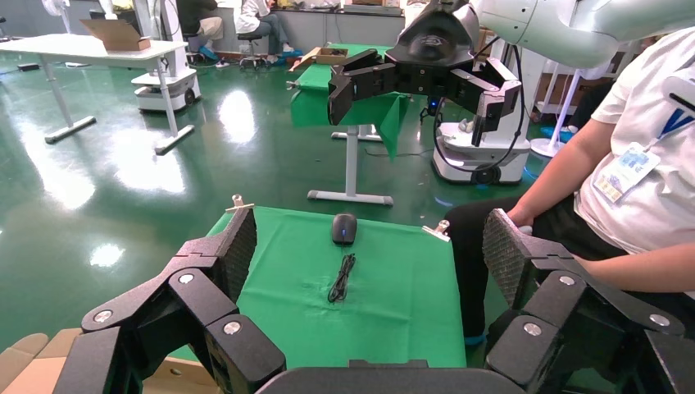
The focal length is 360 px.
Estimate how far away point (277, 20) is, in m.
4.859
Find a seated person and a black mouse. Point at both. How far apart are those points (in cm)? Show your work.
Seated person: pixel (624, 197), depth ~ 63.8 cm
Black mouse: pixel (343, 228), depth ~ 85.7 cm
Offset across the image ~ 51.5 cm
Depth offset = 85.7 - 63.8 = 21.9 cm
Total distance = sqrt(offset across the image**2 + depth offset**2) = sqrt(51.5**2 + 21.9**2) = 56.0 cm
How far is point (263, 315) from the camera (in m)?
0.677
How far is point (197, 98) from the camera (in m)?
3.963
